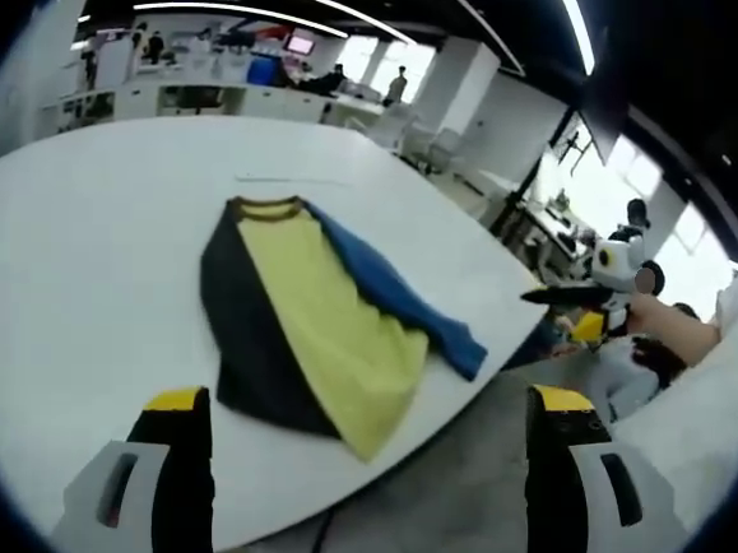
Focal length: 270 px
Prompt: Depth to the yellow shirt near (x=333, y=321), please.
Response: 32.8 cm

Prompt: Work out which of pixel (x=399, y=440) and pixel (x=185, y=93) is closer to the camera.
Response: pixel (x=399, y=440)

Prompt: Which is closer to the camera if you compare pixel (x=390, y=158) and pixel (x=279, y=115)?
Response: pixel (x=390, y=158)

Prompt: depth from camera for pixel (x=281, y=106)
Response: 198.8 cm

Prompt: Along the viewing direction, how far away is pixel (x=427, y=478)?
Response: 23.9 cm

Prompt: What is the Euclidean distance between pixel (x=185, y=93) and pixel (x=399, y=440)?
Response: 355.5 cm

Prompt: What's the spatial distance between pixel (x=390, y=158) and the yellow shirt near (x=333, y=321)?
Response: 95.0 cm

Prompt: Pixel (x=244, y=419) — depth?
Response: 20.7 cm

